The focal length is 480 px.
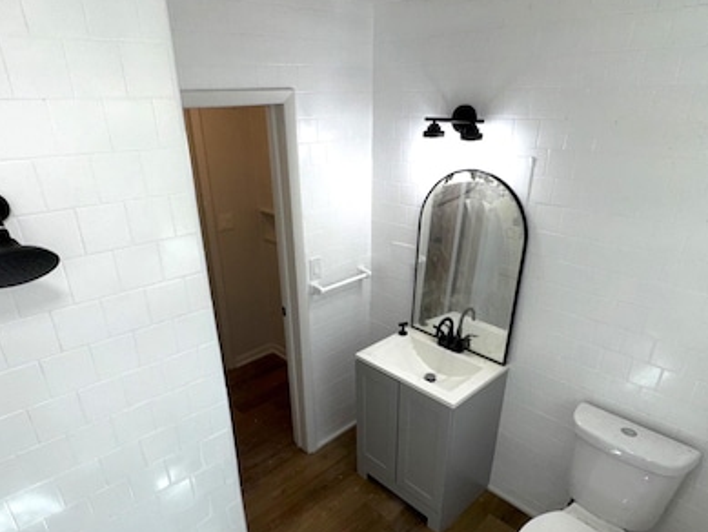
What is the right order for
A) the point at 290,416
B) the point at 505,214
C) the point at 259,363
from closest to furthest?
the point at 505,214 → the point at 290,416 → the point at 259,363

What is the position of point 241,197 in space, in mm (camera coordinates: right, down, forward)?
(-785, -449, 3356)

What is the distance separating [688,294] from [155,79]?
1.78 meters

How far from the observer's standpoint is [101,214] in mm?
1192

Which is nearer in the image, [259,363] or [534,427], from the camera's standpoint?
[534,427]

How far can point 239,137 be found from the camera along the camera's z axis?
3.26 metres

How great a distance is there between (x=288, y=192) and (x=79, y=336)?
50.0 inches

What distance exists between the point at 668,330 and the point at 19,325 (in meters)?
2.03

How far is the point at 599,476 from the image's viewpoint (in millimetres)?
1819

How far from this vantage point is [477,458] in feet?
7.48

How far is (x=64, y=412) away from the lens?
1.22 m

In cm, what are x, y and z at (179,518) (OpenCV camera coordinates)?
(-60, 87, 152)

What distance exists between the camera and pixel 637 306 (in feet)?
5.85

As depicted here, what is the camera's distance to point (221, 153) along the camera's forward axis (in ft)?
10.5

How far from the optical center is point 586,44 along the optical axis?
1.76m

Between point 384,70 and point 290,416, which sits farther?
point 290,416

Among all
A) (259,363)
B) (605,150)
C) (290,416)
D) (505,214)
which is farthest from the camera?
(259,363)

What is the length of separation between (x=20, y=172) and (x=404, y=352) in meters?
1.79

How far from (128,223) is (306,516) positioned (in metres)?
1.79

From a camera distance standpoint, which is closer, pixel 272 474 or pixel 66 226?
pixel 66 226

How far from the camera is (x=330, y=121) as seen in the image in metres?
2.32

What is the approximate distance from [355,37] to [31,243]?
68.4 inches

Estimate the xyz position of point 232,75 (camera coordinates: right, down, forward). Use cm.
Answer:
(-48, -73, 196)
